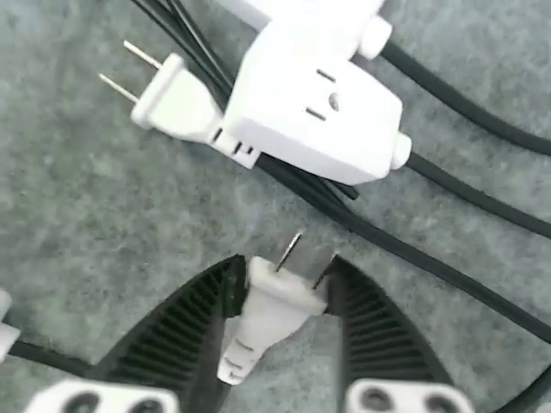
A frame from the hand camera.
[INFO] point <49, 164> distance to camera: 12.3 cm.
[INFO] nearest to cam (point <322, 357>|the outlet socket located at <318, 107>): The outlet socket located at <318, 107>.
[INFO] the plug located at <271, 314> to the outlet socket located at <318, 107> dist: 6.1 cm.
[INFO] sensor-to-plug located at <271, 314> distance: 11.6 cm.
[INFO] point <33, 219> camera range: 12.5 cm.
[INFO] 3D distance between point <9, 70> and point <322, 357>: 13.9 cm.
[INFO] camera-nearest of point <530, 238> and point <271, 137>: Point <271, 137>.
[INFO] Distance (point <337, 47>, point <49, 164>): 9.6 cm.
